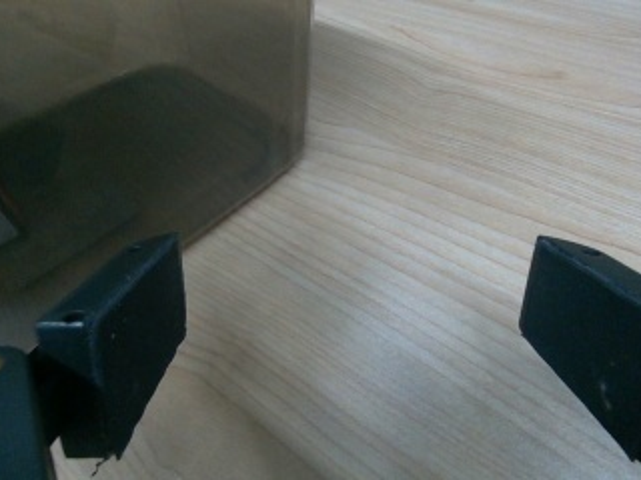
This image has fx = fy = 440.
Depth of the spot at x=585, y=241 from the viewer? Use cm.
about 15.1 centimetres
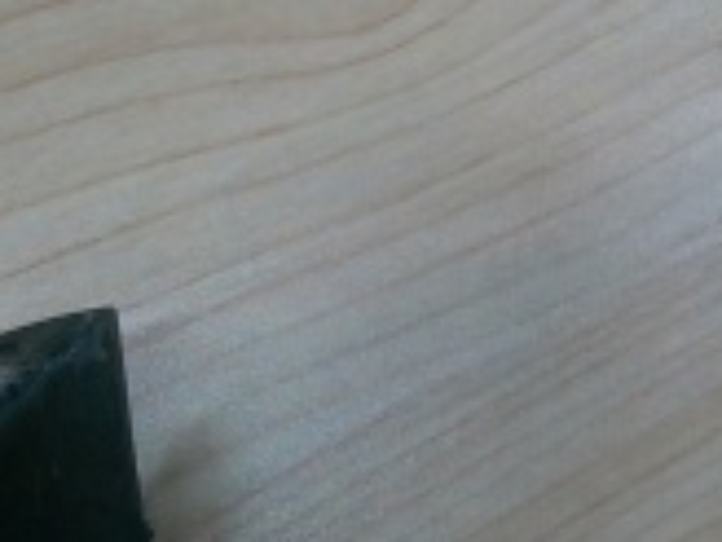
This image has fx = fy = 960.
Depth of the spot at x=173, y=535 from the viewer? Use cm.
about 9.9 centimetres
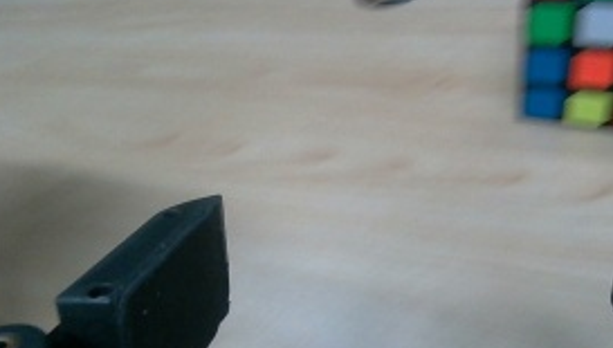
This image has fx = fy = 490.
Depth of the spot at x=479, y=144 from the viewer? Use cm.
about 20.3 centimetres
